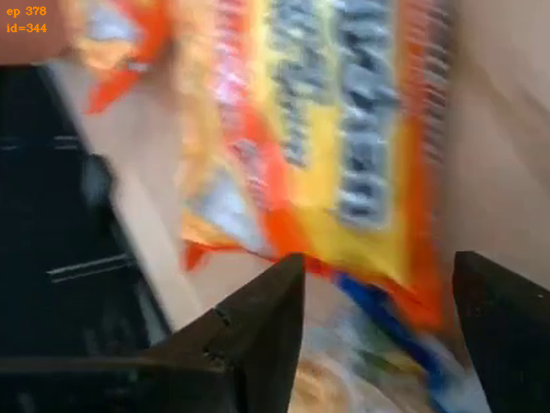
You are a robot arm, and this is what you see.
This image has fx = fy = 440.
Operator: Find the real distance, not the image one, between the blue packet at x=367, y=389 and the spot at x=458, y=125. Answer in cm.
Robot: 7.8
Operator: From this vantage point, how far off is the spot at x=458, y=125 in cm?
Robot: 11.7
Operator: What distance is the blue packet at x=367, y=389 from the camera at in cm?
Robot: 12.0
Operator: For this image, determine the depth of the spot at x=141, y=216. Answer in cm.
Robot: 29.6
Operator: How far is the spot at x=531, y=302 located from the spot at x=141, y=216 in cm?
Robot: 25.9
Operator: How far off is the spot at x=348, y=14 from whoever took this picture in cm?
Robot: 10.1
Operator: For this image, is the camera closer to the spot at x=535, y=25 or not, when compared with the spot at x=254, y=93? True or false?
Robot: True
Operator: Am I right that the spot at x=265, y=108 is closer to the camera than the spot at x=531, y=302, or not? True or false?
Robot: False
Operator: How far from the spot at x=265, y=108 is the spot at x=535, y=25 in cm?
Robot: 7.3
